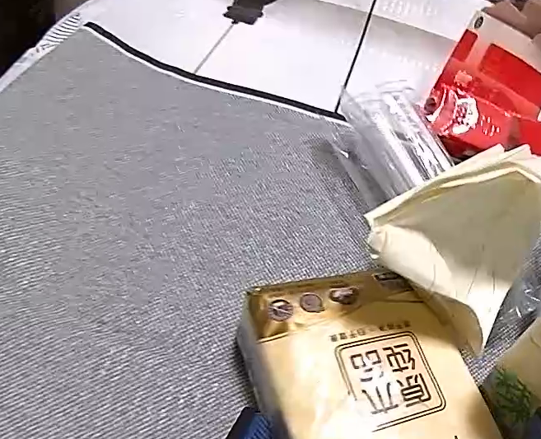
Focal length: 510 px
1. Say how far the tissue pack located at <375, 410> is from pixel <310, 176>. [centimeters] Just the number.
10
2. the depth at the tissue pack located at <375, 410>, in centimeters? Just the number.
11
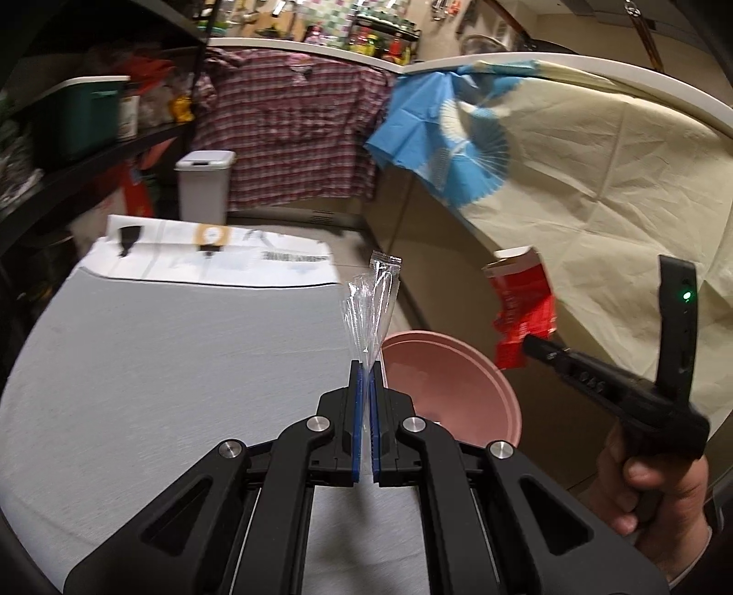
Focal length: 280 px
3. Say how far the grey worktop located at <161, 366> is from the white printed sheet located at <206, 266>. [centimeters] Just the number.
19
4. the depth at the white printed sheet located at <206, 266>, in centimeters? Just the number.
37
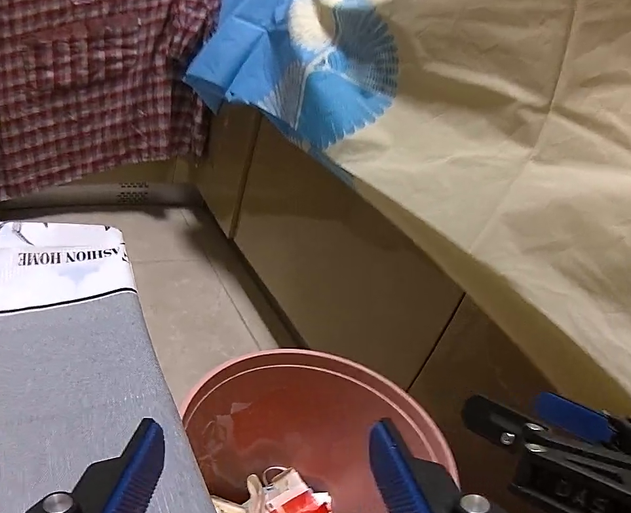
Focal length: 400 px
5. Say how far pixel <247, 255> is from pixel <436, 50>. [centimeters] Just the number.
63
6. the depth at pixel <262, 135>, in centimeters? Just the number.
82
